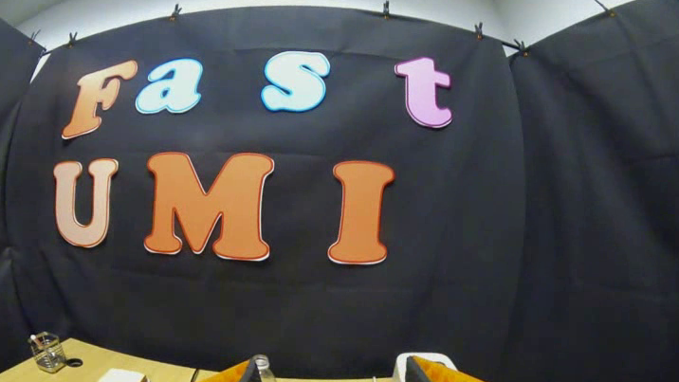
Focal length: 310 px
Question: I'd like the distance from the camera to the surface at column 574, row 175.
Answer: Roughly 0.71 meters from the viewpoint.

Question: Based on this photo, what's the distance between the surface at column 228, row 53 and the surface at column 232, row 137?
Answer: Around 0.38 meters, point to point.

Question: How far does the camera sit from the surface at column 127, row 176?
Answer: Its depth is about 0.77 meters.

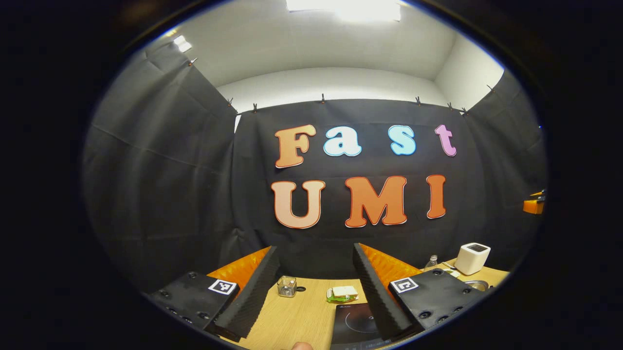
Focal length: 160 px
Question: I'd like the distance from the camera to the surface at column 235, row 225.
Answer: Roughly 0.94 meters from the viewpoint.

Question: Based on this photo, what's the distance between the surface at column 205, row 181 and the surface at column 297, row 154?
Answer: Around 0.63 meters, point to point.

Question: How far does the camera sit from the surface at column 318, row 293?
Answer: Its depth is about 0.56 meters.

